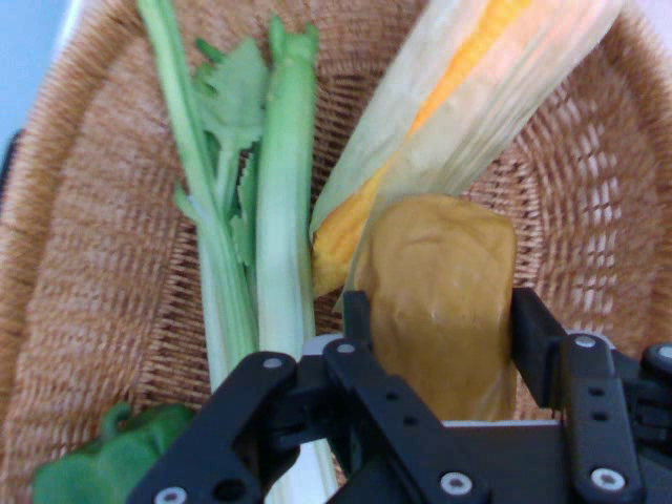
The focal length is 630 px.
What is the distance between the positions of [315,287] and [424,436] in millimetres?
167

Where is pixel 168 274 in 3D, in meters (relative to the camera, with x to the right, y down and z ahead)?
(-0.079, 0.011, 0.299)

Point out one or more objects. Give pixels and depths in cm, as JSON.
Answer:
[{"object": "orange-brown pepper", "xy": [445, 305], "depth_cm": 18.0}]

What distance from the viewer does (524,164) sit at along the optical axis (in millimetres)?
291

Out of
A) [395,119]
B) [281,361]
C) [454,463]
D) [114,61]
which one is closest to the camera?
[454,463]

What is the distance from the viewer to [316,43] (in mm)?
282

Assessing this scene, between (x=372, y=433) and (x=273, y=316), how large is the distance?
0.149m

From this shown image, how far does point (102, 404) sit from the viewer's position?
0.957ft

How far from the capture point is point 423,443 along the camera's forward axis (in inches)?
4.03

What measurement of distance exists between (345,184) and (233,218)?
0.056m

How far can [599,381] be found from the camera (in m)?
0.123

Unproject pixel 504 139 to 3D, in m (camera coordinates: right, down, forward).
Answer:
(0.059, -0.040, 0.224)

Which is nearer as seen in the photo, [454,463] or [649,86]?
[454,463]

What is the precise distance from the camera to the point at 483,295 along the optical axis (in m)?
0.182

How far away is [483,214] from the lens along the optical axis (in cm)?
19.7

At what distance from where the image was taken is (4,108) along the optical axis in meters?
0.295

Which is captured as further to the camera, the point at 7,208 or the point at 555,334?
the point at 7,208

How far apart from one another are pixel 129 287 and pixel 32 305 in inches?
1.60
